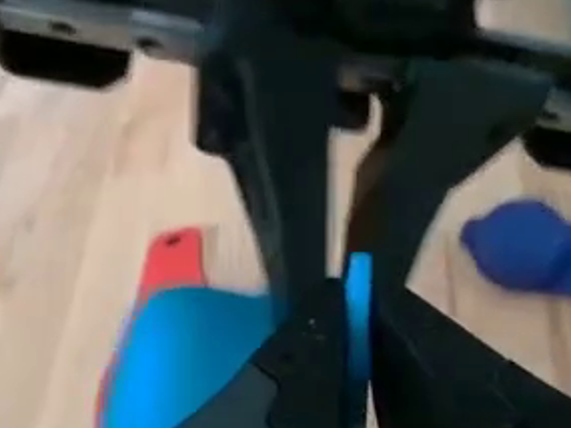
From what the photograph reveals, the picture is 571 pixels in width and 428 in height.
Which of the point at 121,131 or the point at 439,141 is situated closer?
the point at 439,141

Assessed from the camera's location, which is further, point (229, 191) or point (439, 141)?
point (229, 191)

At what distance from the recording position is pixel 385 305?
9.3 cm

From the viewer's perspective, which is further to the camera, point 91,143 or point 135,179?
point 91,143

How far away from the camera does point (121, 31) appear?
152 millimetres

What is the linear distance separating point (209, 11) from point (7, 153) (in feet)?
1.37

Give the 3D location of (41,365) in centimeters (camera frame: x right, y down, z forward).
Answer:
(-14.7, 9.1, 39.5)

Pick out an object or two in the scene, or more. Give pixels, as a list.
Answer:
- thin blue handle [355, 335]

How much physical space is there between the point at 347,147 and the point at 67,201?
0.20 m

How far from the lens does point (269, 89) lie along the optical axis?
0.13 metres

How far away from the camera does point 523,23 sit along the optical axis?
0.44m

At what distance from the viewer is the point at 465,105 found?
13.7cm

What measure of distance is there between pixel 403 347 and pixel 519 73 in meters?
0.08

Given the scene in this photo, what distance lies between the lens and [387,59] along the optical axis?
5.91 inches

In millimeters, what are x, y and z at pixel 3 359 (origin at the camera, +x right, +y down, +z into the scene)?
(-175, 90, 405)

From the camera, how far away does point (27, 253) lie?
1.471 feet

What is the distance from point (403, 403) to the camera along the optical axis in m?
0.08
